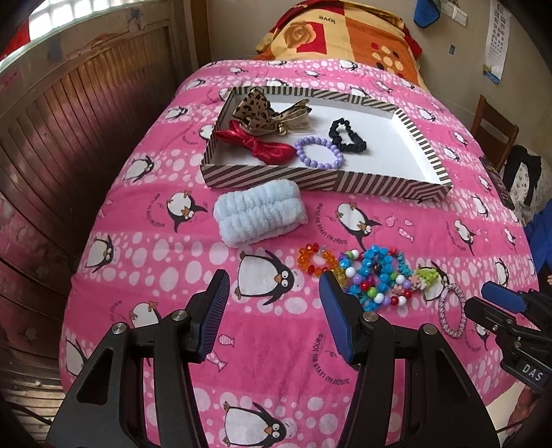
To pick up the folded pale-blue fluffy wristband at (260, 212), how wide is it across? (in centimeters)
4.8

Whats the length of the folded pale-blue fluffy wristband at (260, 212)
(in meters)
0.078

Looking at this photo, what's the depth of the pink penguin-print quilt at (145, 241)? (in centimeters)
19.8

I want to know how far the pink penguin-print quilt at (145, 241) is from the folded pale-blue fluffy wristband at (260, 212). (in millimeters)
131

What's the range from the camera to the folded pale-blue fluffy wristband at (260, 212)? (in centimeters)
18.1

